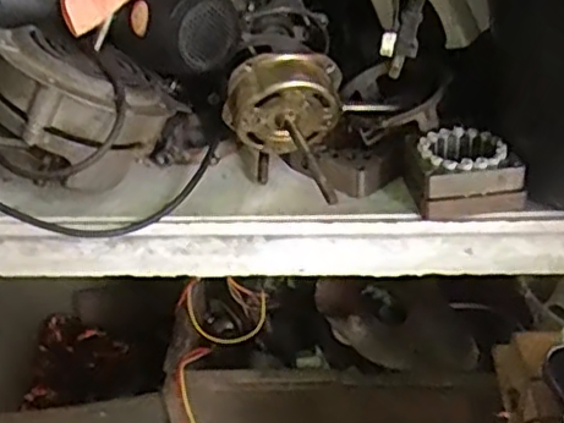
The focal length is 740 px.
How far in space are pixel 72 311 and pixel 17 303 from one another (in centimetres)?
7.3

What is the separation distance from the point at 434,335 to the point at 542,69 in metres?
0.261

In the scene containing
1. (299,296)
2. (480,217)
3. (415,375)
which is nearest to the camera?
(480,217)

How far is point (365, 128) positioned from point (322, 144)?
0.034m

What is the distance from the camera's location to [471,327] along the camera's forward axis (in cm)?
63.9

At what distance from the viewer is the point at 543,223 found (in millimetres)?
492

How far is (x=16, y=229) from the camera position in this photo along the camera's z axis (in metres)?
0.535

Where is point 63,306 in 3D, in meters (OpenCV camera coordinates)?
(-0.262, 0.114, 0.893)

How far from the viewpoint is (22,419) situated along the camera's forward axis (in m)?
0.656

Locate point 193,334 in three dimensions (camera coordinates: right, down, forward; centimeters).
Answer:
(-7.9, 11.1, 66.6)

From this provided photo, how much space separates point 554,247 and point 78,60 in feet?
1.151

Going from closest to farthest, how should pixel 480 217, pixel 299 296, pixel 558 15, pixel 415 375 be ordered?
pixel 558 15
pixel 480 217
pixel 415 375
pixel 299 296

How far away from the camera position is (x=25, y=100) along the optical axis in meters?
0.482

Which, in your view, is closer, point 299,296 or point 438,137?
point 438,137

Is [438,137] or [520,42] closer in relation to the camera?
[520,42]

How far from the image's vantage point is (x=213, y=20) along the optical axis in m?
0.527

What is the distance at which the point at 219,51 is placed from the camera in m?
0.543

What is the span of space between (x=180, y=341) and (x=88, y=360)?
9.29 inches

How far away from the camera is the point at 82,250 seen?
1.779ft

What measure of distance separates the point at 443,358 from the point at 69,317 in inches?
19.15

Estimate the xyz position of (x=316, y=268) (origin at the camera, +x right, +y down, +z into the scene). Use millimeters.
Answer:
(25, 41, 532)

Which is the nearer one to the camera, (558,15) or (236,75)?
(558,15)

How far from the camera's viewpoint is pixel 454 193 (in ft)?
1.565
